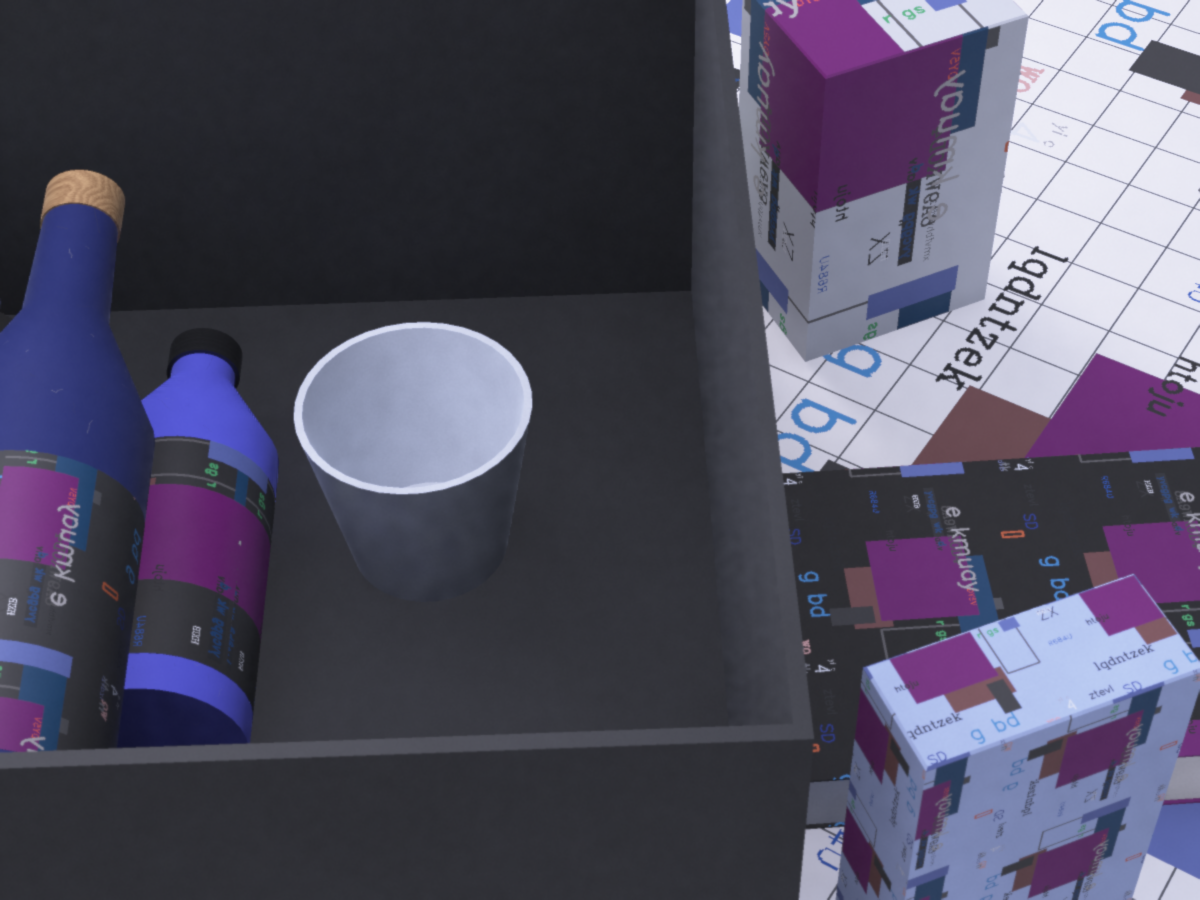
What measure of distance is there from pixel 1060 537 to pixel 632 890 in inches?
11.94

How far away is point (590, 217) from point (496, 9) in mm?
115

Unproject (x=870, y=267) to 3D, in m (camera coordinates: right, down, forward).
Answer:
(0.115, -0.078, 0.879)

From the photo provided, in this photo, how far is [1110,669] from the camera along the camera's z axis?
1.861 ft

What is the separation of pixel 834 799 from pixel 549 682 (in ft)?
0.397

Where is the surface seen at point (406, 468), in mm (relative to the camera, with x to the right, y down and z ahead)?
(-79, 8, 845)

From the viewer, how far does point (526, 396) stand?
2.555 feet

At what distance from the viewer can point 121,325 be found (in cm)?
92.6

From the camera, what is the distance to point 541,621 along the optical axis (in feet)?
2.645

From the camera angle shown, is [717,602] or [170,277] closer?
[717,602]

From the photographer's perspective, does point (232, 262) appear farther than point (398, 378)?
Yes

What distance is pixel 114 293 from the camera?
3.031 ft

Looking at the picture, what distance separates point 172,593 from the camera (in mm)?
732

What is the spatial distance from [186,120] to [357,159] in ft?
0.237

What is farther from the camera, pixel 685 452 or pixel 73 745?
pixel 685 452

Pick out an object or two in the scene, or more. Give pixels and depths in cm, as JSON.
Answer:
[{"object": "bottle", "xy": [69, 484], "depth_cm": 67.9}]

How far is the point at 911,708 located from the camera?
560 millimetres

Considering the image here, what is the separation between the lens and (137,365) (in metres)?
0.908
